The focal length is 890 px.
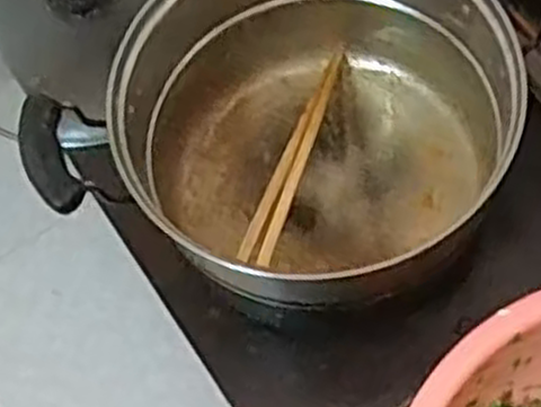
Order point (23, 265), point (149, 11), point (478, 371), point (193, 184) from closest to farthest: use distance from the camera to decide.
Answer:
1. point (478, 371)
2. point (149, 11)
3. point (193, 184)
4. point (23, 265)

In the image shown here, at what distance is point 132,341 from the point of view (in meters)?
1.410

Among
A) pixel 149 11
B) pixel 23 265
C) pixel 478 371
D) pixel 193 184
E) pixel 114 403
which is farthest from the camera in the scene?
pixel 23 265

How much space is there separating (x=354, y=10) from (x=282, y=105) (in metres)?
0.092

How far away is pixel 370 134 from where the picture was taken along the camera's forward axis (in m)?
0.667

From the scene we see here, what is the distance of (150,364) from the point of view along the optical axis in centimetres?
138.6

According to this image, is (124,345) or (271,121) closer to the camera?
(271,121)

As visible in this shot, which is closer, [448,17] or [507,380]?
[507,380]

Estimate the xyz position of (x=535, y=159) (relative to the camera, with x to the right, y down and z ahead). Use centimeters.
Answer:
(19.5, -3.2, 63.9)

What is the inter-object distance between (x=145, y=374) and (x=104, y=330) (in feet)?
0.387

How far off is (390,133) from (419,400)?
0.241 metres

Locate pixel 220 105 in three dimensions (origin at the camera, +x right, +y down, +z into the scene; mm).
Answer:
(-38, -75, 680)

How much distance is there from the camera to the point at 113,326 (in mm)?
1449

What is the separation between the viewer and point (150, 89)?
589 mm

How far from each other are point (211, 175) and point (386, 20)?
0.180 meters

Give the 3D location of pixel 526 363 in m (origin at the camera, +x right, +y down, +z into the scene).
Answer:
(0.154, 0.096, 0.523)

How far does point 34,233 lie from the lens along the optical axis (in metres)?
1.547

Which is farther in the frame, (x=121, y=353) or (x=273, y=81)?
(x=121, y=353)

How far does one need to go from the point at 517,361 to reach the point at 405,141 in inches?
8.07

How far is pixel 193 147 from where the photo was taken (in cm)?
67.1

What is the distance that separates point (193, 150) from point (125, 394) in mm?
807

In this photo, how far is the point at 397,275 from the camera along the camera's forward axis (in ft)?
1.797

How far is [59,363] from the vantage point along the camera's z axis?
56.87 inches
